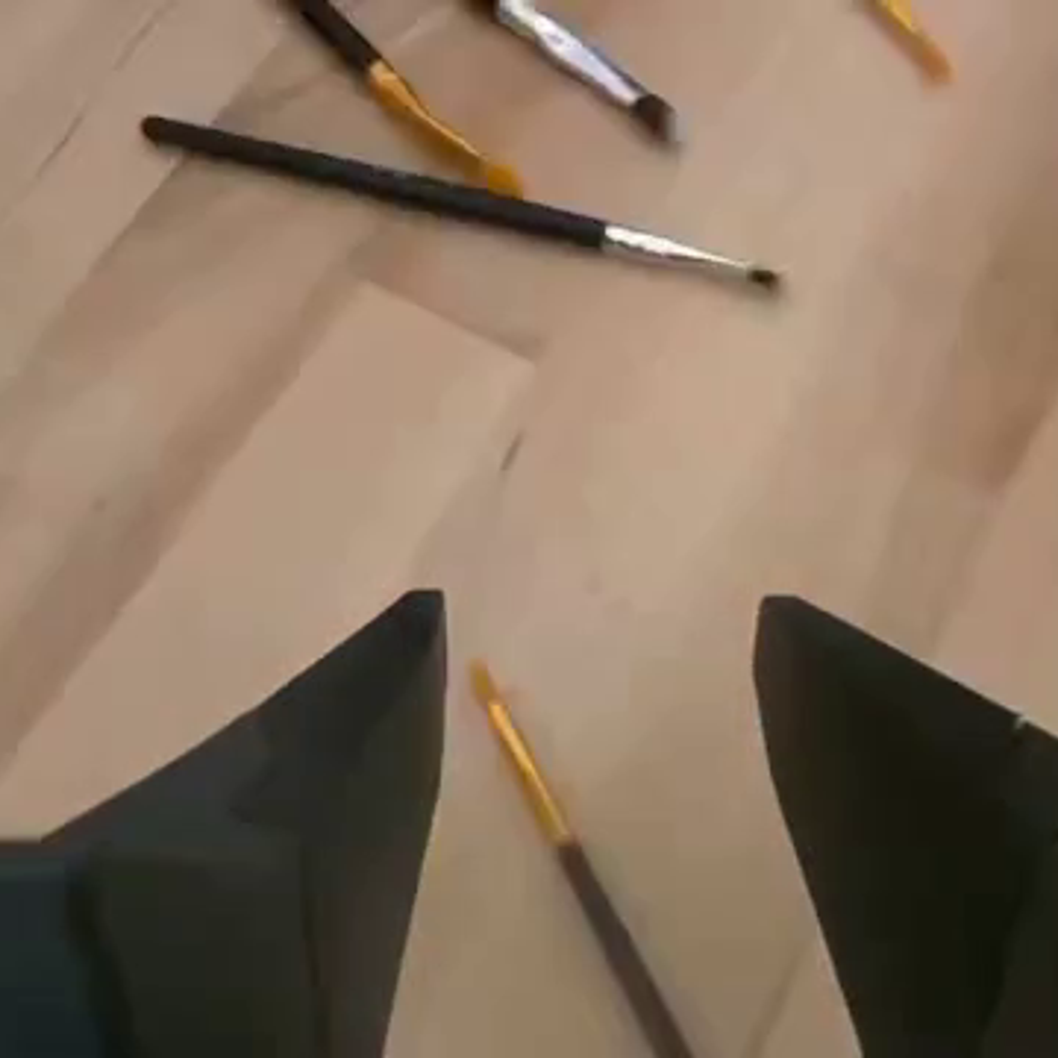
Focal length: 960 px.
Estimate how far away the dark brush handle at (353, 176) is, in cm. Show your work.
Physical size ≈ 10.4 cm
Edge pixels: (141, 127), (605, 236)
Size in pixels = √((605 - 141)² + (236 - 127)²) = 477 px
Distance from the camera = focal length · physical size / size in pixels = 960 · 10.4 / 477 = 20.9 cm
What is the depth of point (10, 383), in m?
0.189
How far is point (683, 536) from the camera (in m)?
0.180
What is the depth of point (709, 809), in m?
0.164
